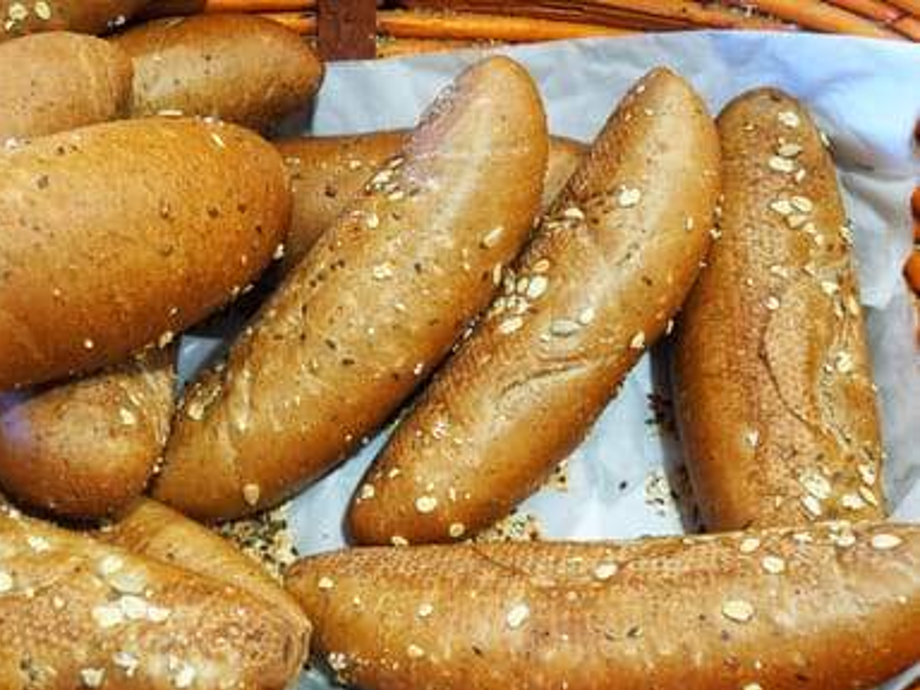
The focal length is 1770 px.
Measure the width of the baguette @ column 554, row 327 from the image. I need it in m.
0.054
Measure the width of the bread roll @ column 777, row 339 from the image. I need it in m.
0.071
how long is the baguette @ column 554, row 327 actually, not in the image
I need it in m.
0.195
